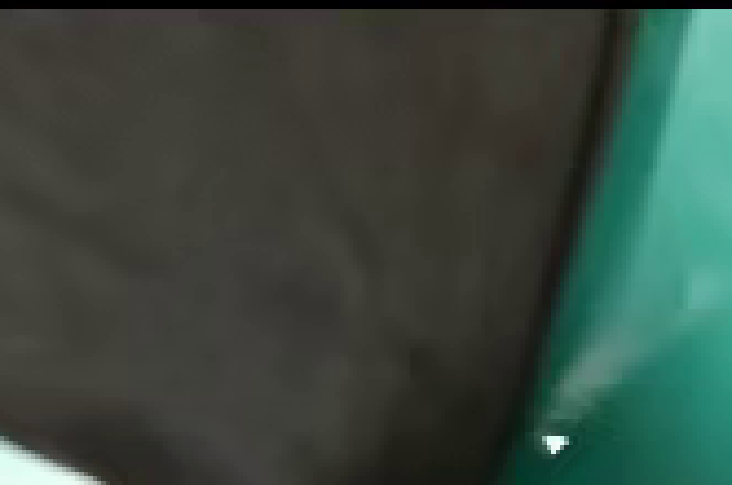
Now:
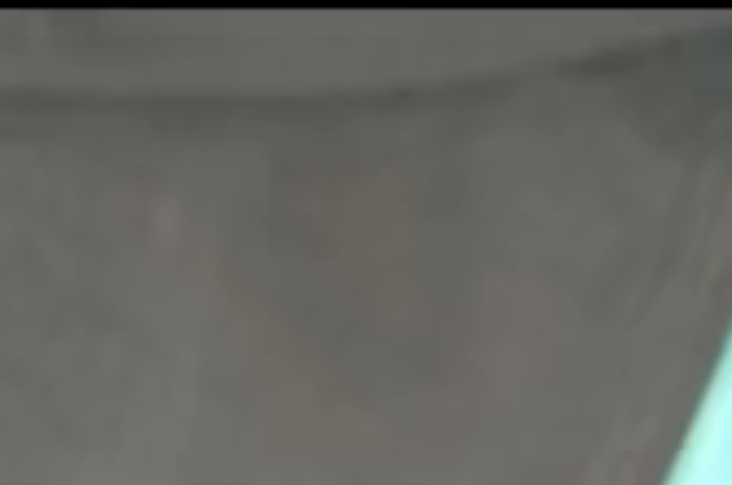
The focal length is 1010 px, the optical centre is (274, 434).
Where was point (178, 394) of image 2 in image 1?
out of view
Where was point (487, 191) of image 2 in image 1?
out of view
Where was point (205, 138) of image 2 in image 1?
out of view
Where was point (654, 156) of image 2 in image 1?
out of view
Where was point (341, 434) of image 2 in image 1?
out of view
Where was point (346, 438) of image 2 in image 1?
out of view
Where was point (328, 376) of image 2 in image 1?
out of view
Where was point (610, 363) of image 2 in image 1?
out of view
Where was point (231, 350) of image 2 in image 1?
out of view
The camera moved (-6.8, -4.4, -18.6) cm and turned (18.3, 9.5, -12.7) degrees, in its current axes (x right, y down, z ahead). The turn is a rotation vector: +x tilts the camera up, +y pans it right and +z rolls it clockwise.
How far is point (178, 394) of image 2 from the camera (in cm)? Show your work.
In image 1: out of view, so can't triangulate
Depth by eye ≈ 34.7 cm
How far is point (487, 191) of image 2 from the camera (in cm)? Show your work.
In image 1: out of view, so can't triangulate
Depth by eye ≈ 28.3 cm
